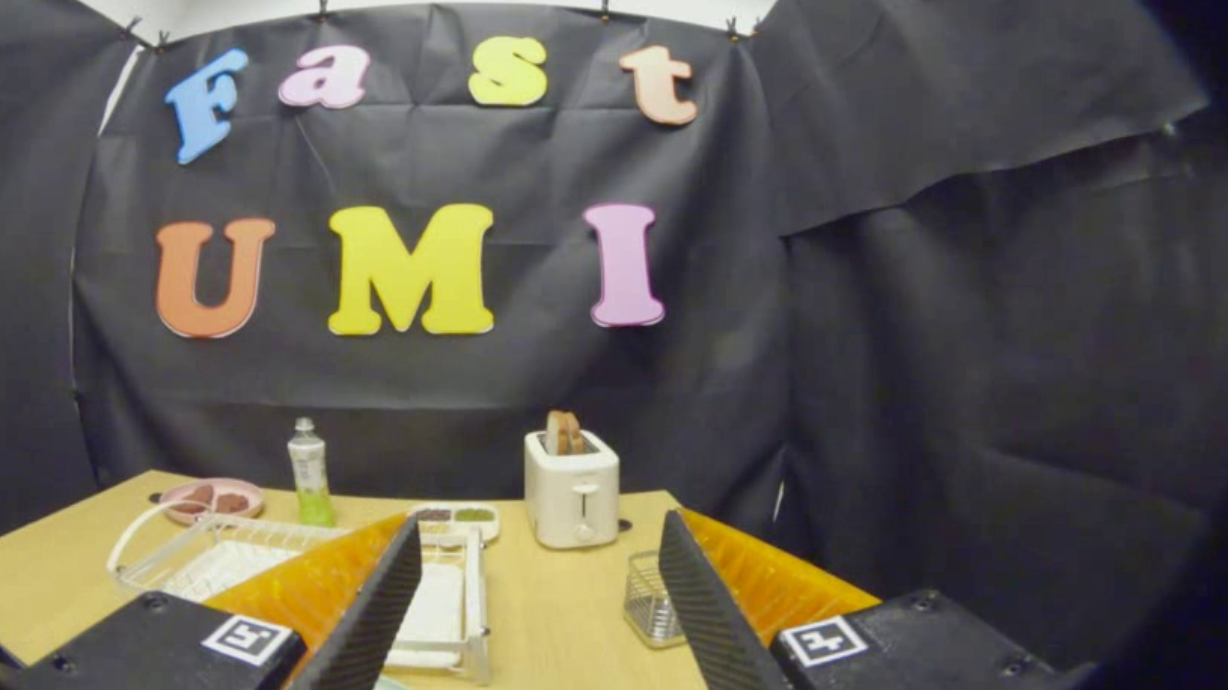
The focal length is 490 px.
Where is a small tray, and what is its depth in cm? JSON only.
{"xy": [457, 515], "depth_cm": 77.8}
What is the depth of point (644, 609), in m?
0.42
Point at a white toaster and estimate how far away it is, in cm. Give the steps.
Pixel: (571, 490)
Endpoints: (526, 489), (617, 489)
Size in pixels = 617 − 526 = 91 px
True size ≈ 13.3 cm
Depth = focal length × true size ÷ size in pixels = 490 × 13.3 ÷ 91 = 71.6 cm
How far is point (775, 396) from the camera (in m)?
1.09
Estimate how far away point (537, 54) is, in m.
1.06
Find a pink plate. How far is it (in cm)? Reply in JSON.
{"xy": [211, 502], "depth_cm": 68.5}
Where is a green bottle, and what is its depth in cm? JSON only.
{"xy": [309, 473], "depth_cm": 69.5}
